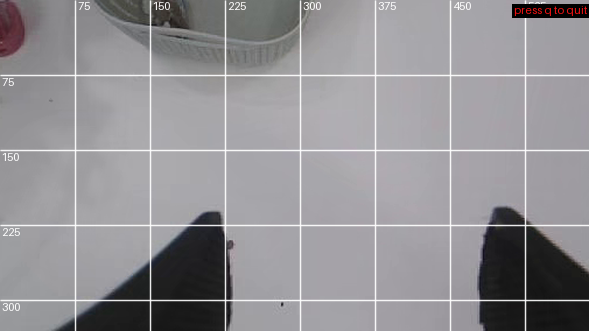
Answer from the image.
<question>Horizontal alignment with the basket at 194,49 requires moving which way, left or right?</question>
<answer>left</answer>
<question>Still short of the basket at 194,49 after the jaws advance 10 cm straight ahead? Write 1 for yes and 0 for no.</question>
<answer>1</answer>
